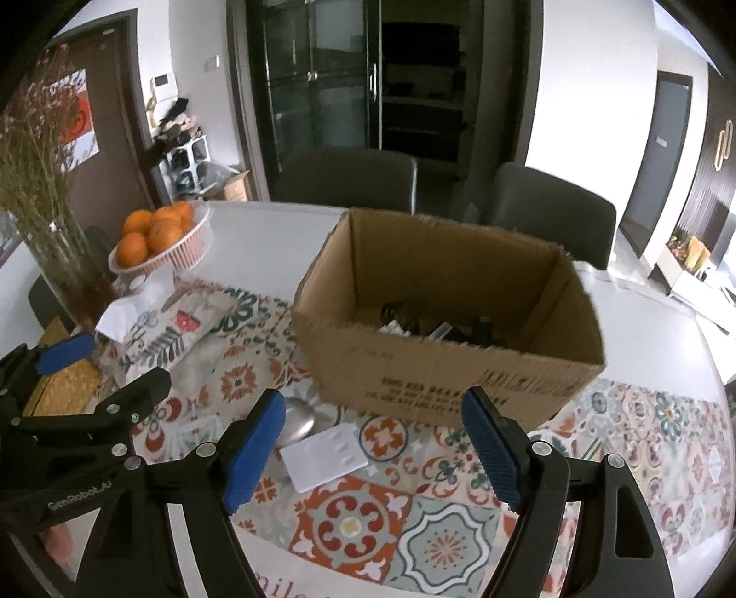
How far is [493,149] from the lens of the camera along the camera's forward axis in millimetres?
1191

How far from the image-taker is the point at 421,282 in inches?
12.54

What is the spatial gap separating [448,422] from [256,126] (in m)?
1.816

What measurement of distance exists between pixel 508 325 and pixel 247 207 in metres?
0.646

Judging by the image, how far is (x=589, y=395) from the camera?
0.285m

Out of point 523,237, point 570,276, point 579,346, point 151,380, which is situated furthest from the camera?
point 523,237

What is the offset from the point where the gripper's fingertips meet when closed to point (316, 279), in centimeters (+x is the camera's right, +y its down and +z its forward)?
(-4.5, -6.6, 8.7)

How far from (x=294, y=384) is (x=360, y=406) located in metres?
0.085

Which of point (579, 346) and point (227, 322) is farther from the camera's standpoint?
point (227, 322)

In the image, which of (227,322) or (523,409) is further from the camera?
(227,322)

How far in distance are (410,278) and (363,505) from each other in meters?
0.246

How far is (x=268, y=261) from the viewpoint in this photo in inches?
18.56

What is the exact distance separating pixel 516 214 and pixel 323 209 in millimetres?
480

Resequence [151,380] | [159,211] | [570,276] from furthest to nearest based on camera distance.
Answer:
[159,211], [570,276], [151,380]

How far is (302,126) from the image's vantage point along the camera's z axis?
1319 mm

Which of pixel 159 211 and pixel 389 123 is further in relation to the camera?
pixel 389 123

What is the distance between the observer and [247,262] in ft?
1.548

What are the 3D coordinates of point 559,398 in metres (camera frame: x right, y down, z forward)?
(0.147, 0.064, 0.182)

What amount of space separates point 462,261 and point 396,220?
8.1 centimetres

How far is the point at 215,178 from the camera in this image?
139.8 cm

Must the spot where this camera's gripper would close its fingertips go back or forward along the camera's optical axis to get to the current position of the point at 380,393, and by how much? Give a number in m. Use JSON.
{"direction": "forward", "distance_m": 0.110}

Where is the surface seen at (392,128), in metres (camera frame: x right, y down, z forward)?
(0.122, -1.171, 1.477)

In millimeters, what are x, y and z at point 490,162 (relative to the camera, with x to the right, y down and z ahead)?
(627, -819, 1252)

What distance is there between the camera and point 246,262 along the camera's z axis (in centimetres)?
47.2

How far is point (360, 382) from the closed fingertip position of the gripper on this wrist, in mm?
103

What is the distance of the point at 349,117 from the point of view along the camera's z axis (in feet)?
3.985

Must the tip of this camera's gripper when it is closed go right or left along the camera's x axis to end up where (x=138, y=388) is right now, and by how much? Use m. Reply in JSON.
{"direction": "left", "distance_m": 0.115}
